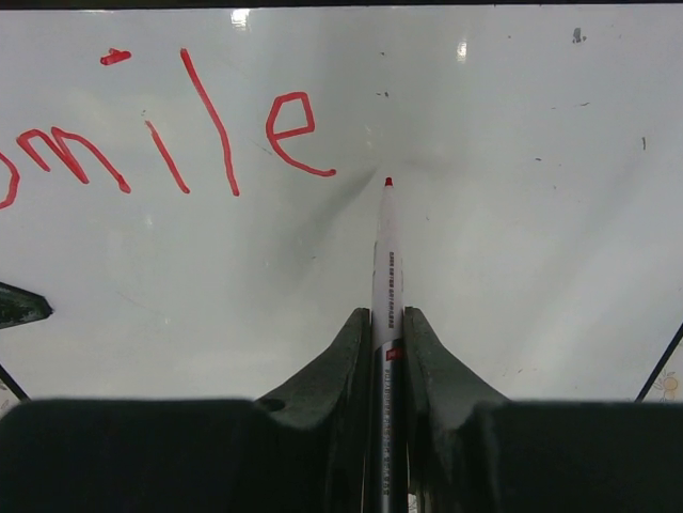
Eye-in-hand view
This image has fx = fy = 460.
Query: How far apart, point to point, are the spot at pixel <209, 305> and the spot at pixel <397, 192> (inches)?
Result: about 4.6 inches
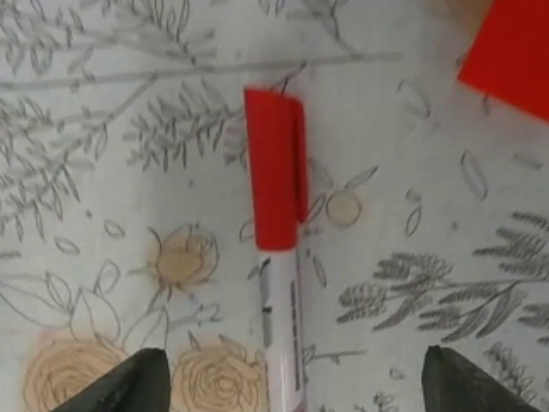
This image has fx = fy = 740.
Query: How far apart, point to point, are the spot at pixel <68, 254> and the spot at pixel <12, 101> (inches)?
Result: about 1.8 inches
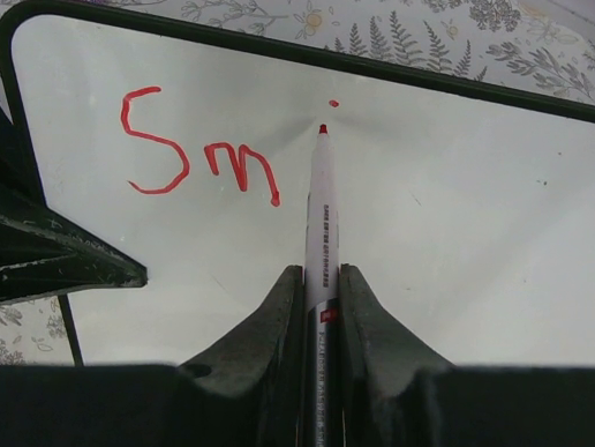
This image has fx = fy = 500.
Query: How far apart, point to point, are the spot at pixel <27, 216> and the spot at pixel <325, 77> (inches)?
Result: about 5.9 inches
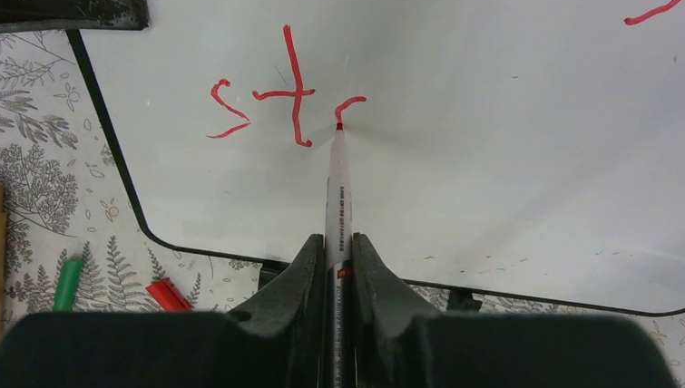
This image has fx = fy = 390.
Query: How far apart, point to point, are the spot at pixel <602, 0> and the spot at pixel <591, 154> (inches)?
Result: about 3.1 inches
